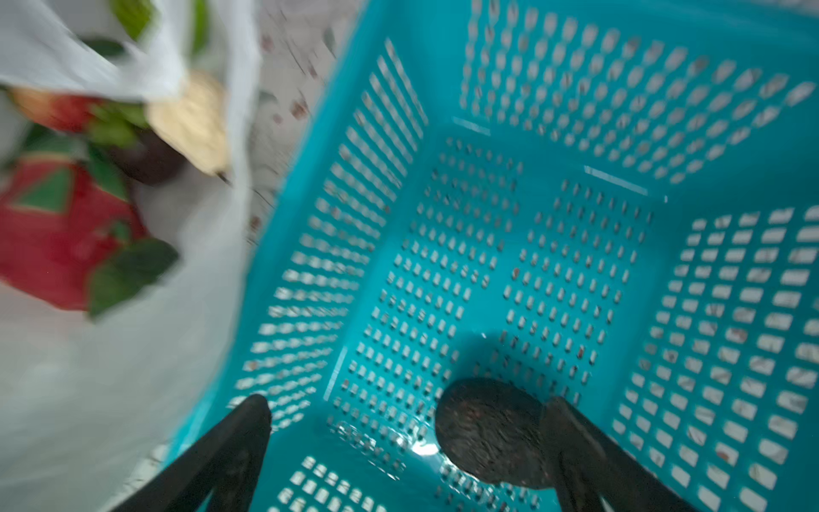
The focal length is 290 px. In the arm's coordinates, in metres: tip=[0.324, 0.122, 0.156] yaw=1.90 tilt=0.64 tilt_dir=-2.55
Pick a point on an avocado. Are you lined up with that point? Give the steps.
Avocado: pixel (487, 434)
Spot straight below the gripper: (439, 350)
Gap right in the picture ≈ 0.032 m
Gap up in the picture ≈ -0.037 m
Picture right, in the arm's axes = (cos(yaw), sin(yaw)) = (cos(1.90), sin(1.90)) = (-0.323, 0.946)
Picture up, in the arm's axes = (-sin(yaw), cos(yaw)) = (-0.946, -0.323)
Move = gap right × picture right + gap up × picture up = 0.032 × (-0.323, 0.946) + (-0.037) × (-0.946, -0.323) = (0.025, 0.042) m
Target = tip + move = (0.324, 0.122) + (0.025, 0.042) = (0.349, 0.164) m
Length of the move = √(0.025² + 0.042²) = 0.049 m
Lined up (within 0.02 m)? 0.049 ≥ 0.02, so no
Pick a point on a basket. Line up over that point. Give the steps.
Basket: pixel (576, 112)
Spot straight below the gripper: (439, 350)
Gap right in the picture ≈ 0.095 m
Gap up in the picture ≈ 0.154 m
Picture right, in the arm's axes = (cos(yaw), sin(yaw)) = (cos(1.90), sin(1.90)) = (-0.323, 0.946)
Picture up, in the arm's axes = (-sin(yaw), cos(yaw)) = (-0.946, -0.323)
Move = gap right × picture right + gap up × picture up = 0.095 × (-0.323, 0.946) + 0.154 × (-0.946, -0.323) = (-0.176, 0.040) m
Target = tip + move = (0.324, 0.122) + (-0.176, 0.040) = (0.148, 0.162) m
Length of the move = √((-0.176)² + 0.040²) = 0.180 m
Lined up before the move (within 0.02 m)? 0.180 ≥ 0.02, so no
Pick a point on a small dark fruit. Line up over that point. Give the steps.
Small dark fruit: pixel (146, 163)
Spot straight below the gripper: (439, 350)
Gap right in the picture ≈ -0.267 m
Gap up in the picture ≈ 0.150 m
Picture right, in the arm's axes = (cos(yaw), sin(yaw)) = (cos(1.90), sin(1.90)) = (-0.323, 0.946)
Picture up, in the arm's axes = (-sin(yaw), cos(yaw)) = (-0.946, -0.323)
Move = gap right × picture right + gap up × picture up = -0.267 × (-0.323, 0.946) + 0.150 × (-0.946, -0.323) = (-0.056, -0.301) m
Target = tip + move = (0.324, 0.122) + (-0.056, -0.301) = (0.268, -0.179) m
Length of the move = √((-0.056)² + (-0.301)²) = 0.306 m
Lined up before the move (within 0.02 m)? 0.306 ≥ 0.02, so no
